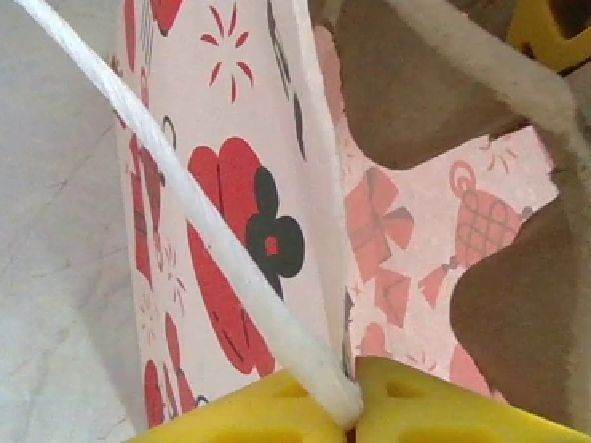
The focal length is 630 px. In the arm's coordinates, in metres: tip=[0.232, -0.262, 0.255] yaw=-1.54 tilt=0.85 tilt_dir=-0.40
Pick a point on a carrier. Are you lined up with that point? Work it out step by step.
Carrier: pixel (449, 40)
Going straight down, the gripper lands at: (133, 363)
Error right in the picture ≈ 0.002 m
Error up in the picture ≈ 0.045 m
Picture right, in the arm's axes = (cos(yaw), sin(yaw)) = (cos(-1.54), sin(-1.54)) = (0.031, -1.000)
Picture up, in the arm's axes = (-sin(yaw), cos(yaw)) = (1.000, 0.031)
Move = error right * picture right + error up * picture up = 0.002 * (0.031, -1.000) + 0.045 * (1.000, 0.031) = (0.045, -0.001) m
Target = tip + move = (0.232, -0.262) + (0.045, -0.001) = (0.277, -0.263) m
Distance to move = sqrt(0.045^2 + (-0.001)^2) = 0.045 m
Lined up (within 0.02 m)? 0.045 >= 0.02, so no
